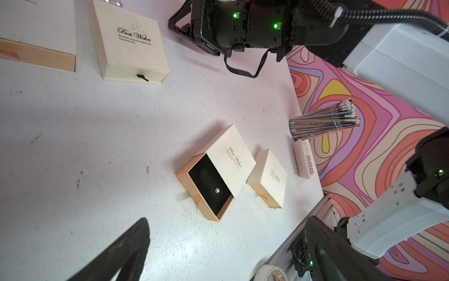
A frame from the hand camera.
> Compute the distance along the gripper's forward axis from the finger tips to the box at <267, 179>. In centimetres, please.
19.7
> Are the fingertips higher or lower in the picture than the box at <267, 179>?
lower
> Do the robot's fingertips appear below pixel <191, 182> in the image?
yes
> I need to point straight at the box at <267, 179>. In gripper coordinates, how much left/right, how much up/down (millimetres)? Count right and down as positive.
[+89, +136]
